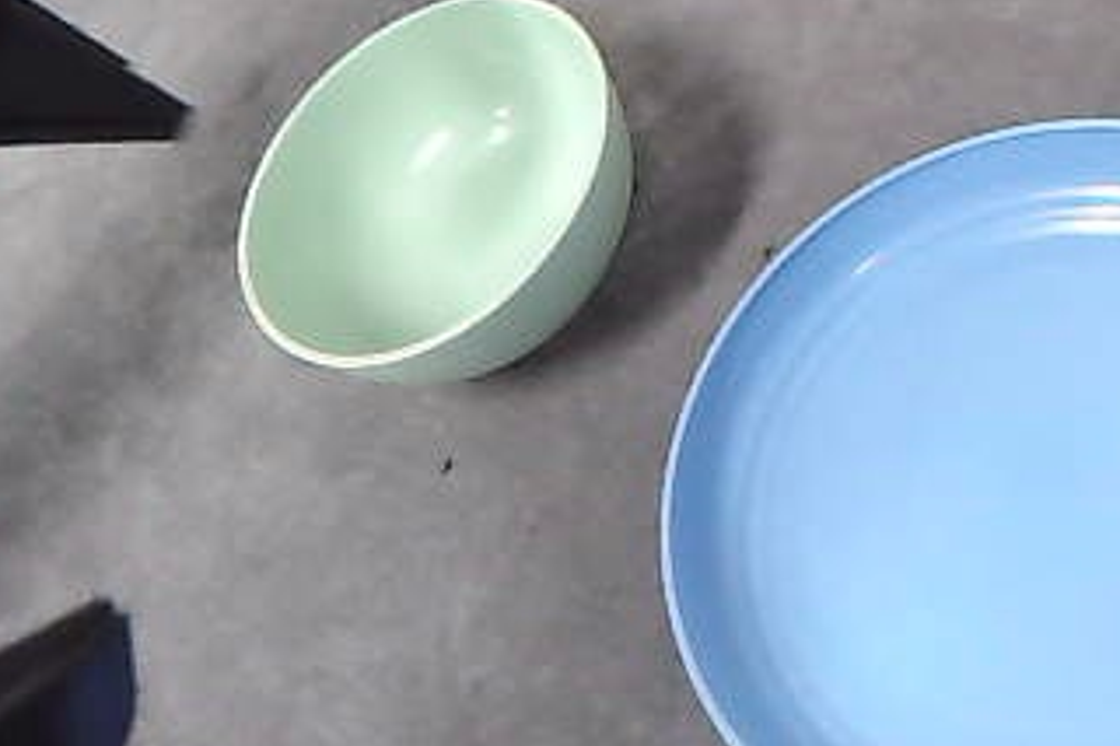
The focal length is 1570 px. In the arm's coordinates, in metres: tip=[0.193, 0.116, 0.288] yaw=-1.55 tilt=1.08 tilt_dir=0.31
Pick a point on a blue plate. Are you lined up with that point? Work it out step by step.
Blue plate: pixel (1076, 495)
Spot straight below the gripper: below the picture
Gap right in the picture ≈ -0.027 m
Gap up in the picture ≈ 0.142 m
Picture right, in the arm's axes = (cos(yaw), sin(yaw)) = (cos(-1.55), sin(-1.55)) = (0.021, -1.000)
Picture up, in the arm's axes = (-sin(yaw), cos(yaw)) = (1.000, 0.021)
Move = gap right · picture right + gap up · picture up = -0.027 · (0.021, -1.000) + 0.142 · (1.000, 0.021) = (0.141, 0.030) m
Goal = tip + move = (0.193, 0.116) + (0.141, 0.030) = (0.334, 0.146) m
Length of the move = √(0.141² + 0.030²) = 0.144 m
Lined up (within 0.02 m)? 0.144 ≥ 0.02, so no
